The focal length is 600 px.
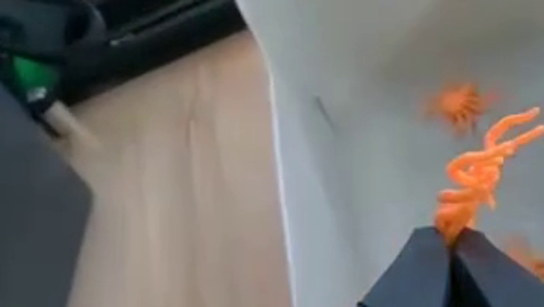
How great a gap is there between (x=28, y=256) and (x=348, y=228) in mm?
122

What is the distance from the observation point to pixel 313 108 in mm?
242

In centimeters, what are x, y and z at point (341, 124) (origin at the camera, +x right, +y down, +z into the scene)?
(3.0, -1.2, 25.4)

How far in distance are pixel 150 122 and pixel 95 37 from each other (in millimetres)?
60

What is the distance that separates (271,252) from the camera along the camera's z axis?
0.239 m

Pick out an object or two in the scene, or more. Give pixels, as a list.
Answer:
- orange trinket (457, 211)

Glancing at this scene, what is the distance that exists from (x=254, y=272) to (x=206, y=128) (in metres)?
0.088

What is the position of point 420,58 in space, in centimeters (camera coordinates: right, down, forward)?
(6.3, -4.1, 24.9)

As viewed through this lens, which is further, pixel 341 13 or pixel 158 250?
pixel 158 250

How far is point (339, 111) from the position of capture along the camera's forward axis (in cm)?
25.6

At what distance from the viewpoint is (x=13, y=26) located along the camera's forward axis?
0.356 meters

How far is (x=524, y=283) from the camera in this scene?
0.075 m

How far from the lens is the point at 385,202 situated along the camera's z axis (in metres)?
0.225

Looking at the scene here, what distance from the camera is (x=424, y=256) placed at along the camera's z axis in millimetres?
88

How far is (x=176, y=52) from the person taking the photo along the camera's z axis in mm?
340

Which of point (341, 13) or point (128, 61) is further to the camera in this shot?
point (128, 61)

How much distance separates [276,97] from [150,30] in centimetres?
15.9

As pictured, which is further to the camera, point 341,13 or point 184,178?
point 184,178
